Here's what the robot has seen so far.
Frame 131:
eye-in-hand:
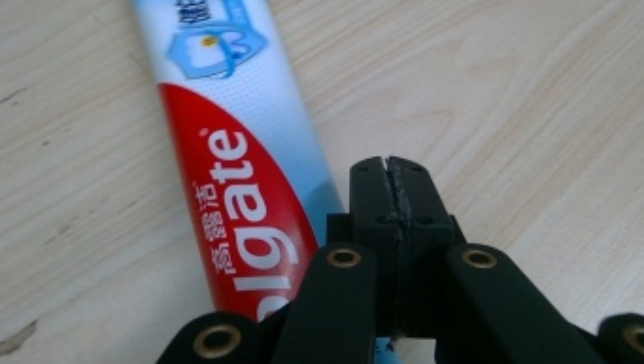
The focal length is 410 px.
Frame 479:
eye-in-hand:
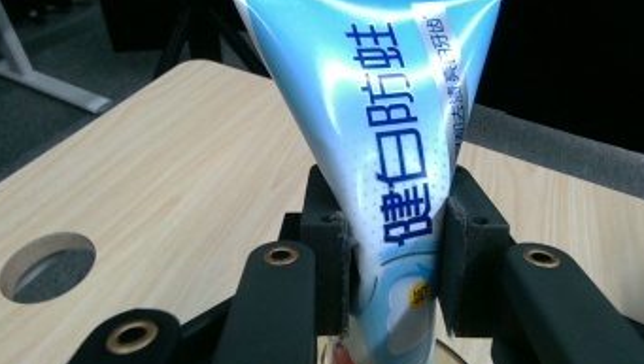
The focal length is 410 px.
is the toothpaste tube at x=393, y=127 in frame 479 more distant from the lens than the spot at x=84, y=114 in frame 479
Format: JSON {"value": false}
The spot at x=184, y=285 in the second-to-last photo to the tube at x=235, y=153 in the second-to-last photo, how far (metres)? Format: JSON {"value_m": 0.043}
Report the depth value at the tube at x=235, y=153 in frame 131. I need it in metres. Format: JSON {"value_m": 0.125}
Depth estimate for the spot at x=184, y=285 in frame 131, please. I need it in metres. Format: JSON {"value_m": 0.129}
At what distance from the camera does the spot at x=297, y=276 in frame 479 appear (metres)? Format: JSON {"value_m": 0.068}
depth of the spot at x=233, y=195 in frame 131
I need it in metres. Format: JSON {"value_m": 0.122}
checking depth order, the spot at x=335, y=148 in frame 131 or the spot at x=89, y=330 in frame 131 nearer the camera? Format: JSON {"value": "spot at x=89, y=330 in frame 131"}
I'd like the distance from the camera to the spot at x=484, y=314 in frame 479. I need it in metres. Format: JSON {"value_m": 0.078}
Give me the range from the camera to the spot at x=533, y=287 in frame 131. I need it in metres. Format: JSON {"value_m": 0.063}
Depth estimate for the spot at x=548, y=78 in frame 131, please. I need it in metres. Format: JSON {"value_m": 0.161}
